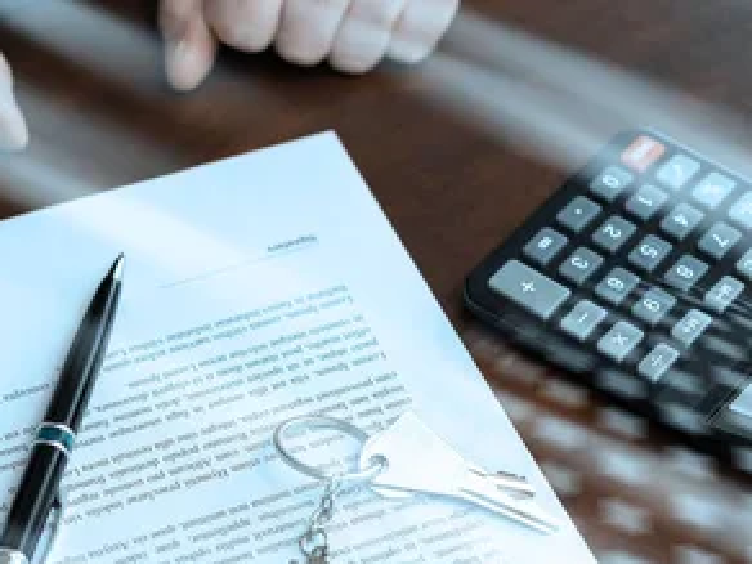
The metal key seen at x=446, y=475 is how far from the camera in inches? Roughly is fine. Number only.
27

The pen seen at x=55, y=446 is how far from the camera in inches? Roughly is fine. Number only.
26

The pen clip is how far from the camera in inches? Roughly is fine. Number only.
26

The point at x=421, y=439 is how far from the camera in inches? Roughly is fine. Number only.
27

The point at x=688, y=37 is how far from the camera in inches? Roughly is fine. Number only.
31

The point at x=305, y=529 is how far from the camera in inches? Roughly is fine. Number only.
26

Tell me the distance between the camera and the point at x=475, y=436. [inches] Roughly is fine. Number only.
27

